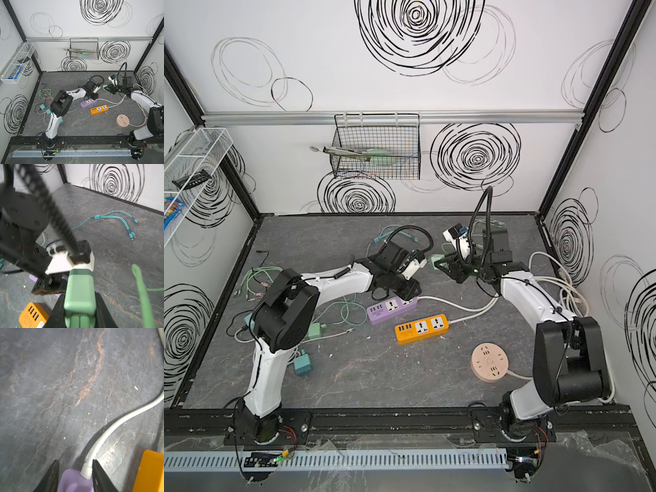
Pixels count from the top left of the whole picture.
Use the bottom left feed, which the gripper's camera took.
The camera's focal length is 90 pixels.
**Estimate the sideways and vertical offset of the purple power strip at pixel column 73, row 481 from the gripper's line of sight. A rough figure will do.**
left: 0 centimeters, down: 3 centimeters

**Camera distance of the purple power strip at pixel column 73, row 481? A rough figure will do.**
11 centimeters

